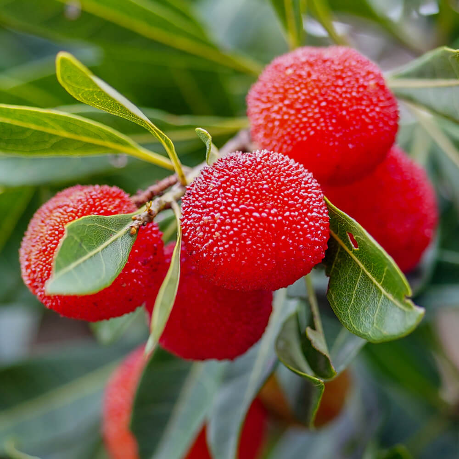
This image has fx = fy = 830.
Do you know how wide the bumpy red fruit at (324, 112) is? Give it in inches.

1 inch

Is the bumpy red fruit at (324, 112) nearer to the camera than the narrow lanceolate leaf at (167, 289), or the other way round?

the narrow lanceolate leaf

